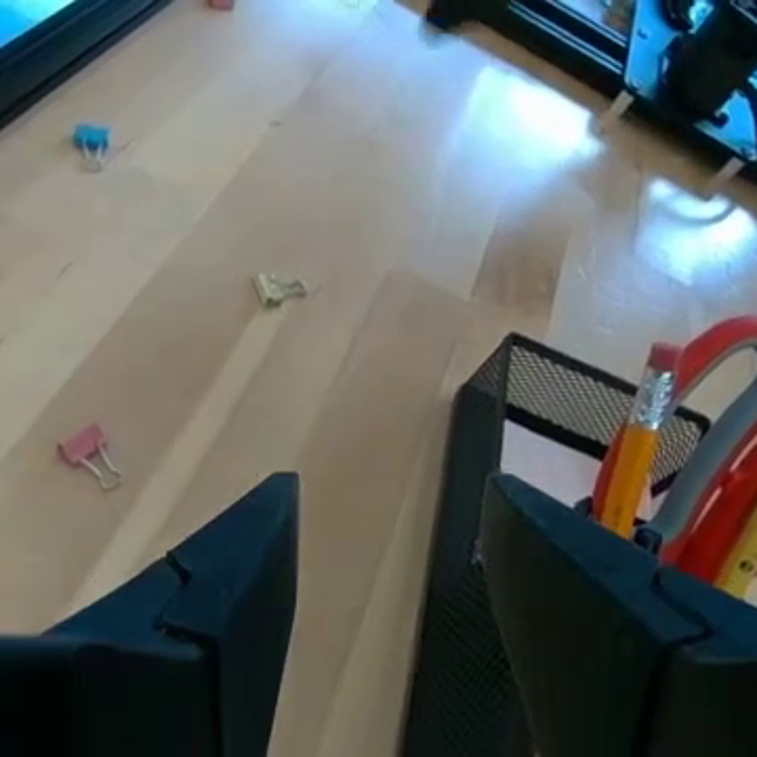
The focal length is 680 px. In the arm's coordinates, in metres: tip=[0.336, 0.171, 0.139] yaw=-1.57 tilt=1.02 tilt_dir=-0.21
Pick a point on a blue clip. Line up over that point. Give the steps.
Blue clip: pixel (91, 139)
Where the gripper would land: (219, 696)
Offset right in the picture ≈ -0.090 m
Offset up in the picture ≈ 0.242 m
Picture right, in the arm's axes = (cos(yaw), sin(yaw)) = (cos(-1.57), sin(-1.57)) = (0.001, -1.000)
Picture up, in the arm's axes = (-sin(yaw), cos(yaw)) = (1.000, 0.001)
Move = offset right · picture right + offset up · picture up = -0.090 · (0.001, -1.000) + 0.242 · (1.000, 0.001) = (0.242, 0.090) m
Goal = tip + move = (0.336, 0.171) + (0.242, 0.090) = (0.578, 0.261) m
Distance to move = √(0.242² + 0.090²) = 0.258 m
Lined up before the move (within 0.02 m)? 0.258 ≥ 0.02, so no
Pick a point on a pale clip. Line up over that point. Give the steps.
Pale clip: pixel (278, 289)
Where the gripper would land: (219, 696)
Offset right in the picture ≈ 0.009 m
Offset up in the picture ≈ 0.180 m
Picture right, in the arm's axes = (cos(yaw), sin(yaw)) = (cos(-1.57), sin(-1.57)) = (0.001, -1.000)
Picture up, in the arm's axes = (-sin(yaw), cos(yaw)) = (1.000, 0.001)
Move = offset right · picture right + offset up · picture up = 0.009 · (0.001, -1.000) + 0.180 · (1.000, 0.001) = (0.180, -0.009) m
Goal = tip + move = (0.336, 0.171) + (0.180, -0.009) = (0.516, 0.162) m
Distance to move = √(0.180² + (-0.009)²) = 0.180 m
Lined up before the move (within 0.02 m)? 0.180 ≥ 0.02, so no
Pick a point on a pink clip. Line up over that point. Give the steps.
Pink clip: pixel (89, 446)
Where the gripper would land: (219, 696)
Offset right in the picture ≈ -0.058 m
Offset up in the picture ≈ 0.081 m
Picture right, in the arm's axes = (cos(yaw), sin(yaw)) = (cos(-1.57), sin(-1.57)) = (0.001, -1.000)
Picture up, in the arm's axes = (-sin(yaw), cos(yaw)) = (1.000, 0.001)
Move = offset right · picture right + offset up · picture up = -0.058 · (0.001, -1.000) + 0.081 · (1.000, 0.001) = (0.081, 0.058) m
Goal = tip + move = (0.336, 0.171) + (0.081, 0.058) = (0.417, 0.229) m
Distance to move = √(0.081² + 0.058²) = 0.100 m
Lined up before the move (within 0.02 m)? 0.100 ≥ 0.02, so no
